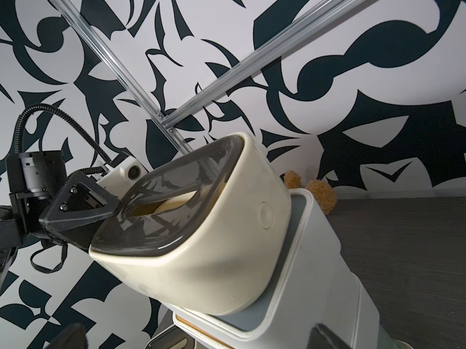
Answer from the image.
Is the dark-brown lid at (204, 264) still farther away than 9 centimetres along the line the tool tip is pointing?
no
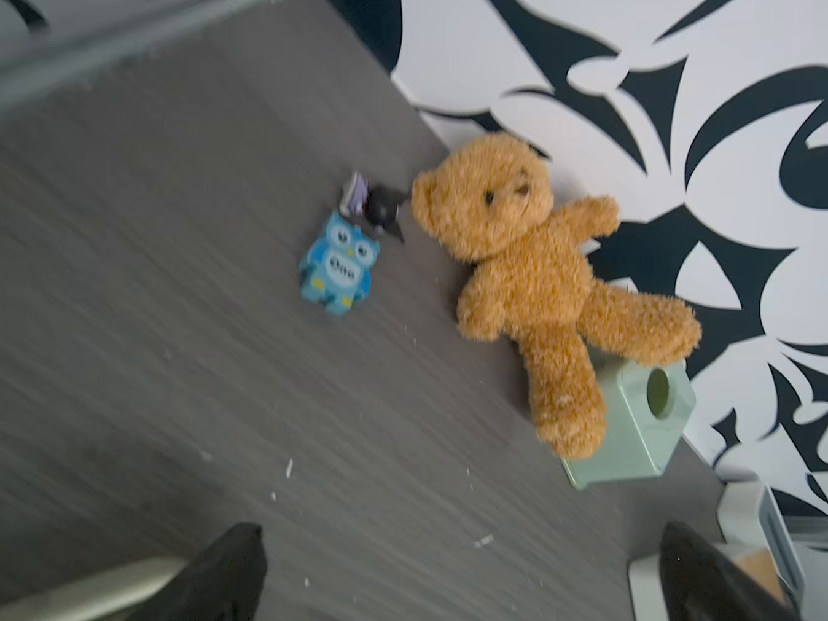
Is the small blue owl toy at (338, 268) still farther away than 50 centimetres along the line the tool tip is pointing?
no
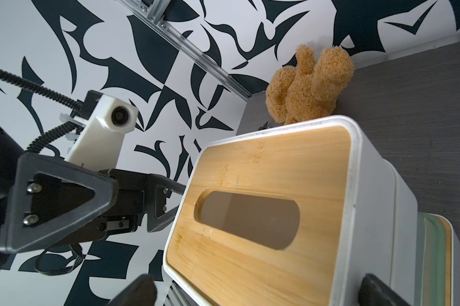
Is the bamboo-lidded box at (449, 266) still farther away than 18 centimetres along the line the tool tip is pointing?
no
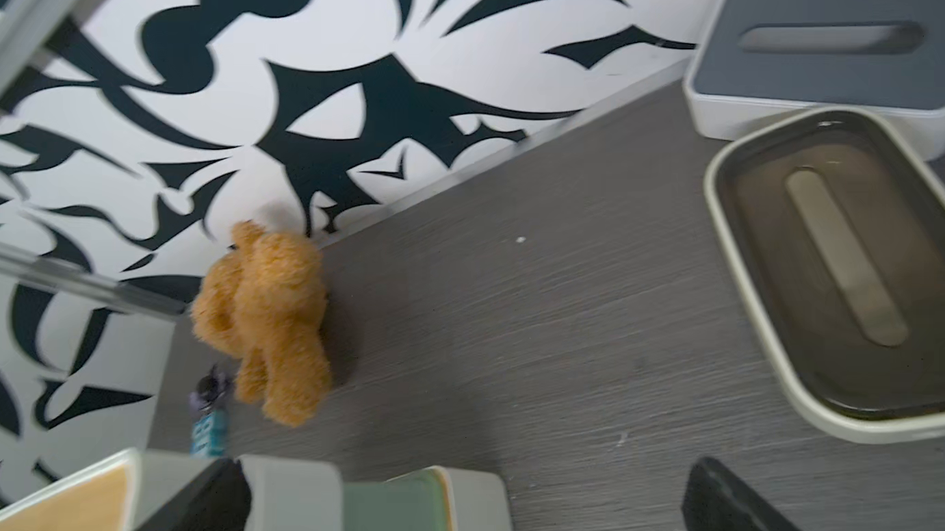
Is the grey-lidded box at (834, 44) still farther away than 20 centimetres along the line the tool tip is pointing?
yes
